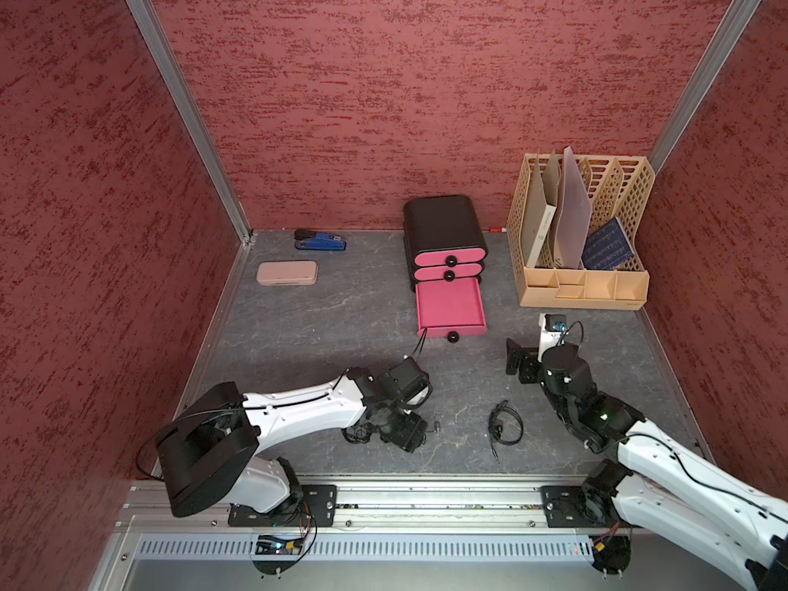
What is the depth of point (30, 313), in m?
0.567
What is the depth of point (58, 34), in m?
0.610
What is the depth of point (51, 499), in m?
0.604
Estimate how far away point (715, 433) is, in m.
0.859
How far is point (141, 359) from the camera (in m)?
0.795
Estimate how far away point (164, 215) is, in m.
0.866
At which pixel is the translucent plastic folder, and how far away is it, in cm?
(573, 218), 104.9 cm
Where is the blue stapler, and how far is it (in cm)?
(306, 240), 118.7 cm
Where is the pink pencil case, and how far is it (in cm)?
(268, 272), 110.4 cm
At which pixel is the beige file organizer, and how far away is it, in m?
(572, 221), 1.040 m
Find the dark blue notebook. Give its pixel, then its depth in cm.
(611, 247), 103.1 cm
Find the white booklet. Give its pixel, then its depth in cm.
(549, 212), 88.0 cm
